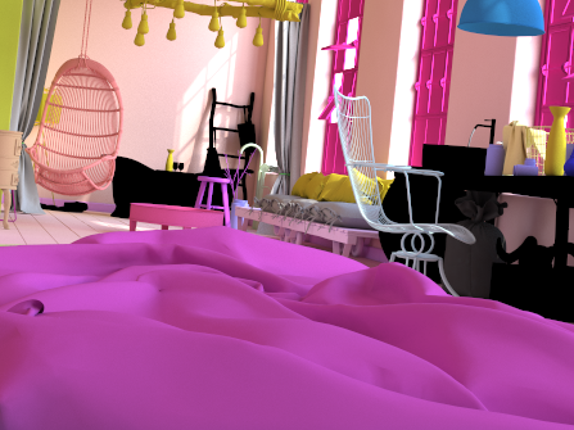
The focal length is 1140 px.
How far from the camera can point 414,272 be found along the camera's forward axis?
2.35 m

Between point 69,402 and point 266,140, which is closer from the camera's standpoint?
point 69,402

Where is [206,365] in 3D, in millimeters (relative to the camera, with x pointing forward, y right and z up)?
(1634, -115, -213)

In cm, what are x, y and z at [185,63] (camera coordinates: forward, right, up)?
(1472, -132, 198)

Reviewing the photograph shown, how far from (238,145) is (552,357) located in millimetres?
13095

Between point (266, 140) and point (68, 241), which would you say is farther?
point (266, 140)

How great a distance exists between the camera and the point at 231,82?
586 inches

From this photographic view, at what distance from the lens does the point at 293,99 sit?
43.7ft

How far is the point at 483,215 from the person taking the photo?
24.8 ft

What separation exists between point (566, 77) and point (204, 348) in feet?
20.1

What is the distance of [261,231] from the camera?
42.7 ft

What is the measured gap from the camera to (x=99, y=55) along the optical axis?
14.4 meters

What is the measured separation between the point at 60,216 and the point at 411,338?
10.7 m

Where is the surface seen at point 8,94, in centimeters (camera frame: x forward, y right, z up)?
(1097, -272, 118)

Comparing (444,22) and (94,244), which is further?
(444,22)

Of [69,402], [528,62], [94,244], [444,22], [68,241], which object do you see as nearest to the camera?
[69,402]

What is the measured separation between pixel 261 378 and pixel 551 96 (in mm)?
6738

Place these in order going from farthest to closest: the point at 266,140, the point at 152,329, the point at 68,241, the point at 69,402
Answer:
1. the point at 266,140
2. the point at 68,241
3. the point at 152,329
4. the point at 69,402

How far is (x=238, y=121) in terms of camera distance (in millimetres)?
14951

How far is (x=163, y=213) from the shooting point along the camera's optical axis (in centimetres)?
1022

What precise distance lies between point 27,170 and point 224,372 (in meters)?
11.1

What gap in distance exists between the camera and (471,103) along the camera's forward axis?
8.77 metres

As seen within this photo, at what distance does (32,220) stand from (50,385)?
32.6 feet
